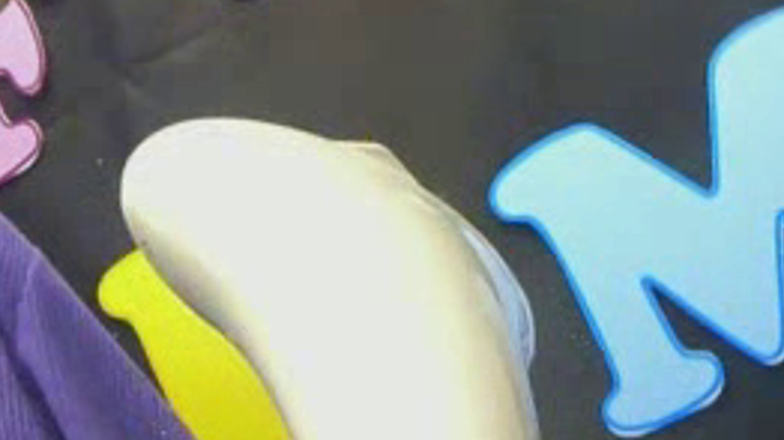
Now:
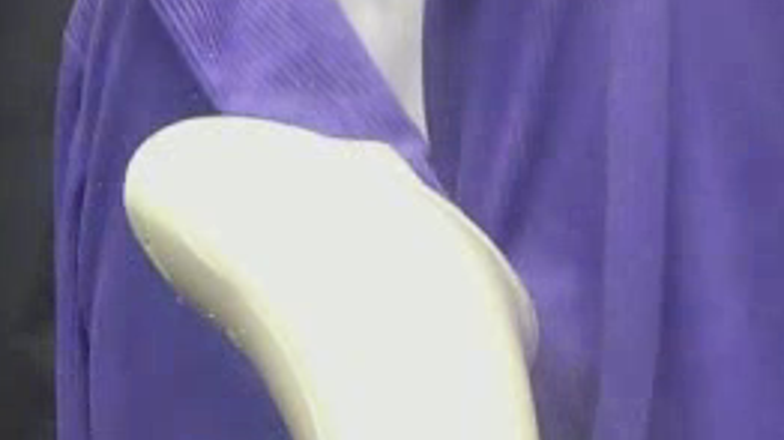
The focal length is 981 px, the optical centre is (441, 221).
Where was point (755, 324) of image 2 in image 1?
out of view
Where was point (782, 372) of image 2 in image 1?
out of view
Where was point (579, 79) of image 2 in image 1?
out of view
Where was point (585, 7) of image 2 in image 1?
out of view
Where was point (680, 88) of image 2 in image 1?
out of view
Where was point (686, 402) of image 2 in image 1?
out of view
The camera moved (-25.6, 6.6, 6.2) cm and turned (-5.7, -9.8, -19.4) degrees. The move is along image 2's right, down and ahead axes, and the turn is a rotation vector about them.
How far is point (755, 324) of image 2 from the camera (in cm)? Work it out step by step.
Same point in image 1: out of view, so can't triangulate
Depth by eye ≈ 29.6 cm
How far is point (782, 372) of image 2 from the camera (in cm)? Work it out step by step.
Same point in image 1: out of view, so can't triangulate
Depth by eye ≈ 29.1 cm
